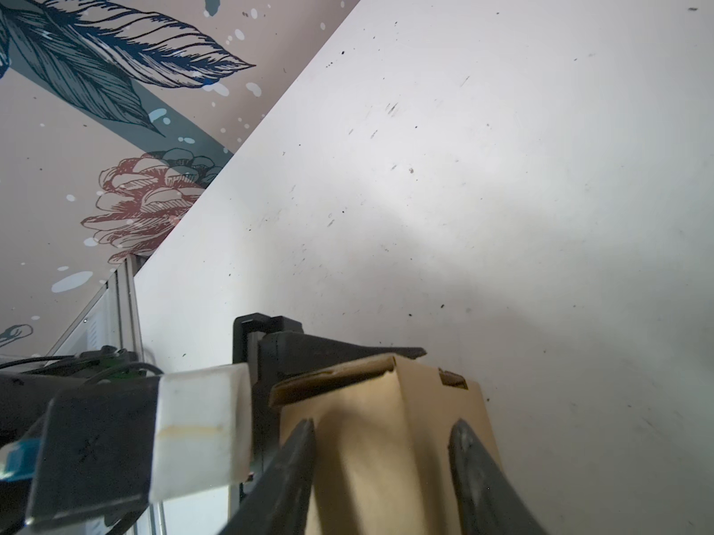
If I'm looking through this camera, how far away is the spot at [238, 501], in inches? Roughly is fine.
About 6 in from the camera.
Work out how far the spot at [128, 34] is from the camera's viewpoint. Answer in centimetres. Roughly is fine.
Maybe 45 cm.
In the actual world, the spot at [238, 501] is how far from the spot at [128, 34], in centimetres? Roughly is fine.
approx 57 cm
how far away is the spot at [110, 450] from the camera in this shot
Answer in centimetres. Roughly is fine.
That's 9 cm.
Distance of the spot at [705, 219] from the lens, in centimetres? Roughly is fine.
The spot at [705, 219] sits about 18 cm away.
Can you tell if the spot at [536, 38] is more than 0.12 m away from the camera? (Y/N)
Y
